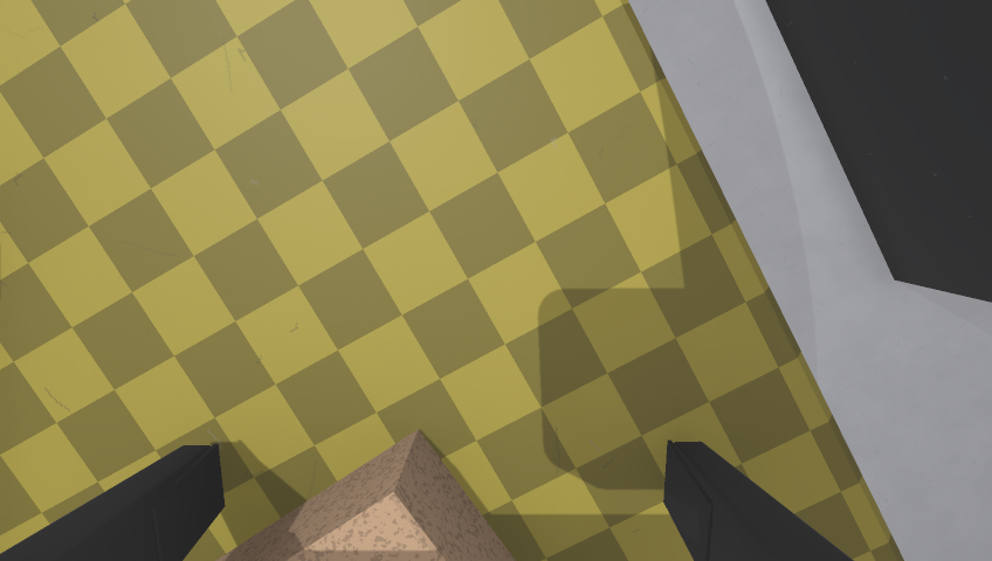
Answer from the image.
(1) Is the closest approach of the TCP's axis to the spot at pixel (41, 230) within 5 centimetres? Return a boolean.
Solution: false
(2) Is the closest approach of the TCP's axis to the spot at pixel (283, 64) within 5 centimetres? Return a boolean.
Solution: false
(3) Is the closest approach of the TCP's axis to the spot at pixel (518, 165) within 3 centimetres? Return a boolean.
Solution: false
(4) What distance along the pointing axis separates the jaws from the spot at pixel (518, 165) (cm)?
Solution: approx. 0.6 centimetres
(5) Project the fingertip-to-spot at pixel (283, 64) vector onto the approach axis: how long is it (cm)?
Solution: approx. 0.9 centimetres
